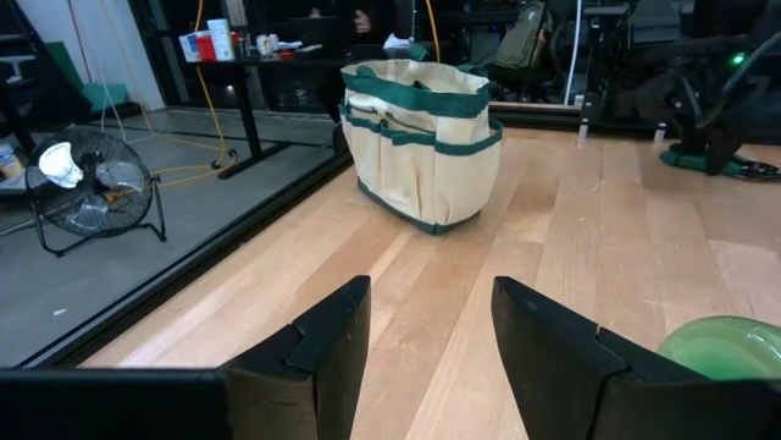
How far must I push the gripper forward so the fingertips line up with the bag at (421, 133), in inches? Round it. 10
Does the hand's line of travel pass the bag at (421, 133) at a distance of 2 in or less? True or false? true
